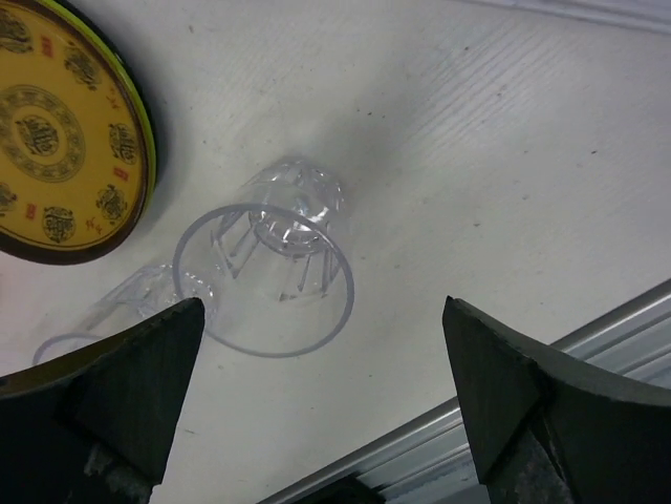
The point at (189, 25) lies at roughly 21 centimetres from the camera.
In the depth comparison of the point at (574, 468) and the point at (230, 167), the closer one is the point at (574, 468).
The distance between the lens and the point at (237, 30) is 21 centimetres.
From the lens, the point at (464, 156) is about 24 centimetres away.
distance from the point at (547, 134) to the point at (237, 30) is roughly 18 centimetres
